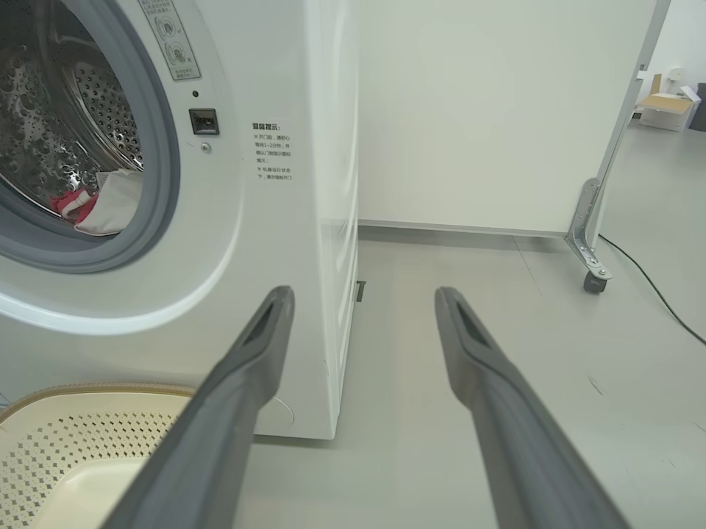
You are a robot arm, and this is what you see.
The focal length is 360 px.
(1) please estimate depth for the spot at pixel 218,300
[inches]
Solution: 14.8 inches
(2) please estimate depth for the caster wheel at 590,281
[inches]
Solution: 34.3 inches
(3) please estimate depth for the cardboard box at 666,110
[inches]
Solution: 95.4 inches
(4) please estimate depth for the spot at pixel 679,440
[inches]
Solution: 21.6 inches
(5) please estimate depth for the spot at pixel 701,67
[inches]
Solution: 94.3 inches
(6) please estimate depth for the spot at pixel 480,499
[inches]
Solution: 18.5 inches
